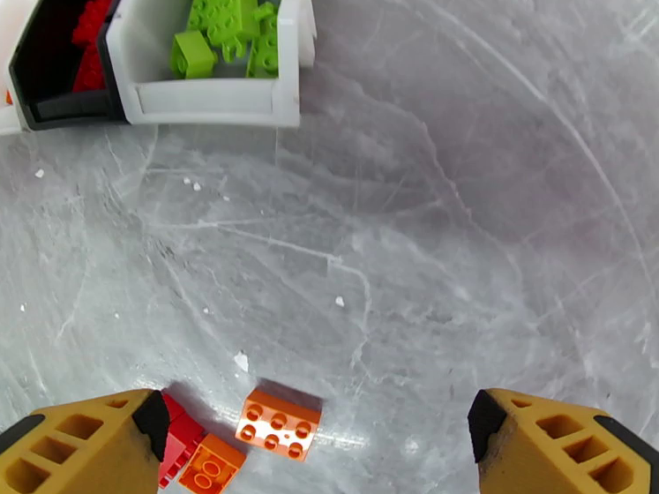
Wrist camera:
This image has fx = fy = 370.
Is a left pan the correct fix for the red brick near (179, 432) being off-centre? yes
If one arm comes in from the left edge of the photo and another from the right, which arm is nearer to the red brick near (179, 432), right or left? left
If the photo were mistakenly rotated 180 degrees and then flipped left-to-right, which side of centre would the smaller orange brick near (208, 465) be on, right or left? left
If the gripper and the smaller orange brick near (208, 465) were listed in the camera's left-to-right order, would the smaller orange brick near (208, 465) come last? no
